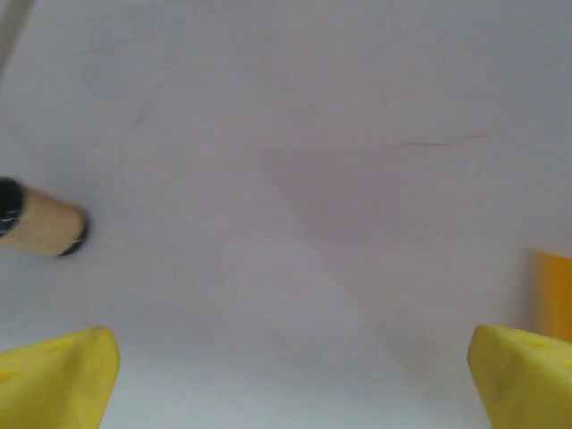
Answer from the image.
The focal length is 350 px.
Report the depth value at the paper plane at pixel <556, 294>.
0.195 metres
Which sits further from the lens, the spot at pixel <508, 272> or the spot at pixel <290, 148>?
the spot at pixel <290, 148>
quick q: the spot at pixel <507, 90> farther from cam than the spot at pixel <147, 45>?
no
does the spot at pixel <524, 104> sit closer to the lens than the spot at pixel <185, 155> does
yes
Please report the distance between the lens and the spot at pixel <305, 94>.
0.279 metres
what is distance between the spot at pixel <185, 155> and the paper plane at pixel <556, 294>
0.268 metres
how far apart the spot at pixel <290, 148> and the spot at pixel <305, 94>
0.049 metres
